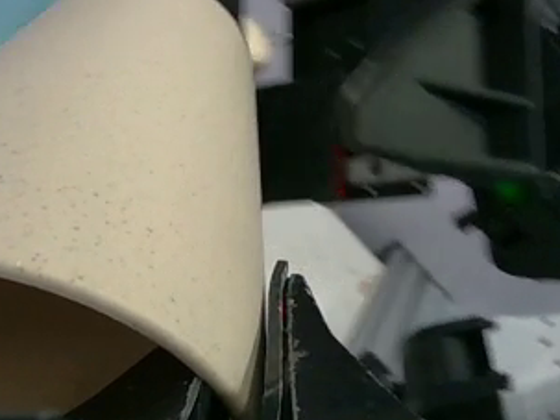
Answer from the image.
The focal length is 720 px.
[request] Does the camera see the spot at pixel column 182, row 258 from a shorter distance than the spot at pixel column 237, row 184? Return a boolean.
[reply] True
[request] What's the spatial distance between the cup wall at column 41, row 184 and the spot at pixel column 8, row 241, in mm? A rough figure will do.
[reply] 13
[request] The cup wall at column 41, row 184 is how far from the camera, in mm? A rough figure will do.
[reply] 99
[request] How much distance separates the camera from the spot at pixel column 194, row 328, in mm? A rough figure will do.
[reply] 96
